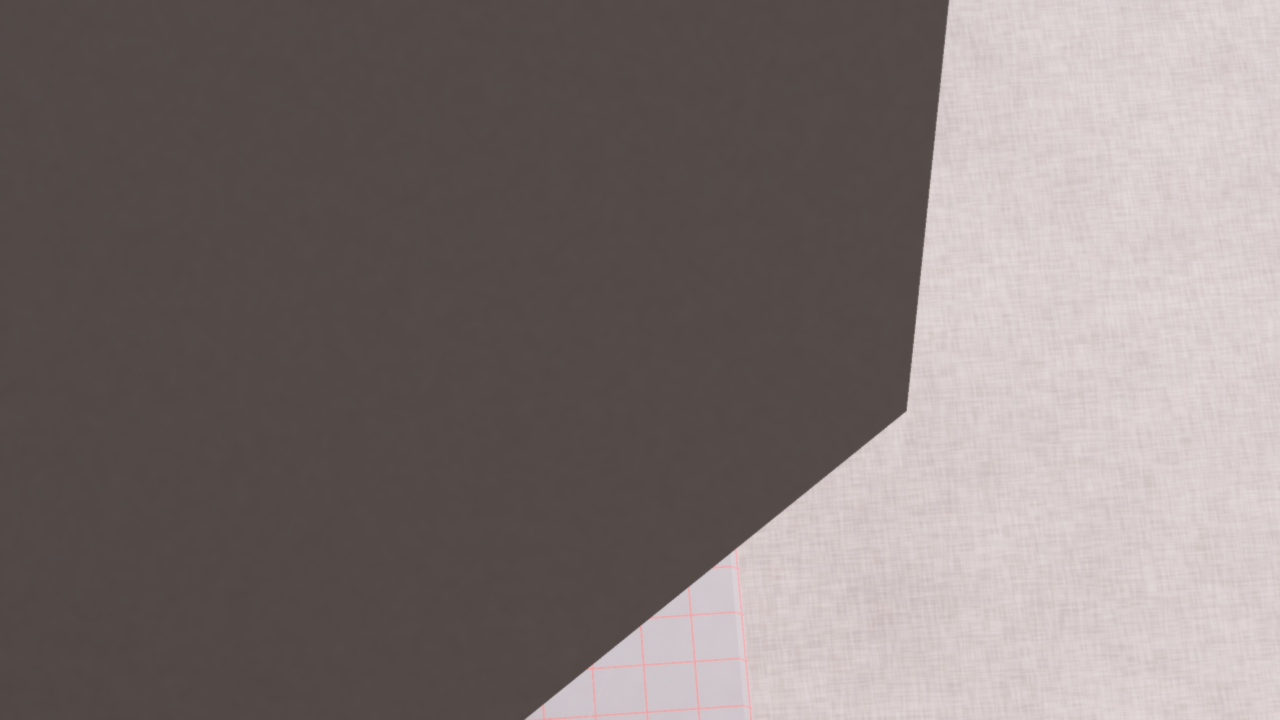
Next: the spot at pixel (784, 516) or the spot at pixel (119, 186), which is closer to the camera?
spot at pixel (119, 186)
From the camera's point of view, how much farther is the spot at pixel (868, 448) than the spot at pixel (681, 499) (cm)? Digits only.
98.5
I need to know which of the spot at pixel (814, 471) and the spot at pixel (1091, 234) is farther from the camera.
spot at pixel (1091, 234)
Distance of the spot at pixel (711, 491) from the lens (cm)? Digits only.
60.2
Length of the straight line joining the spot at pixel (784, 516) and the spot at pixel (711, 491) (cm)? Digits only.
96.3
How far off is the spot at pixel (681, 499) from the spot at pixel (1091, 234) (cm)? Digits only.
107.0
